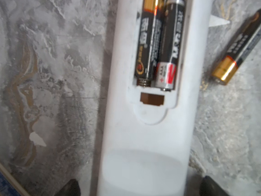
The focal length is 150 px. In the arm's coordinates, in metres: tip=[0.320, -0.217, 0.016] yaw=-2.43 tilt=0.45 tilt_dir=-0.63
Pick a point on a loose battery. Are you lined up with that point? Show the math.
Loose battery: pixel (243, 45)
Going straight down, the gripper lands at: (137, 187)
Error right in the image ≈ 0.059 m
Error up in the image ≈ 0.077 m
Image right, in the arm's axes = (cos(yaw), sin(yaw)) = (cos(-2.43), sin(-2.43)) = (-0.757, -0.653)
Image up, in the arm's axes = (-sin(yaw), cos(yaw)) = (0.653, -0.757)
Move = error right × image right + error up × image up = 0.059 × (-0.757, -0.653) + 0.077 × (0.653, -0.757) = (0.006, -0.097) m
Target = tip + move = (0.320, -0.217) + (0.006, -0.097) = (0.326, -0.314) m
Length of the move = √(0.006² + (-0.097)²) = 0.097 m
Lined up (within 0.02 m)? 0.097 ≥ 0.02, so no
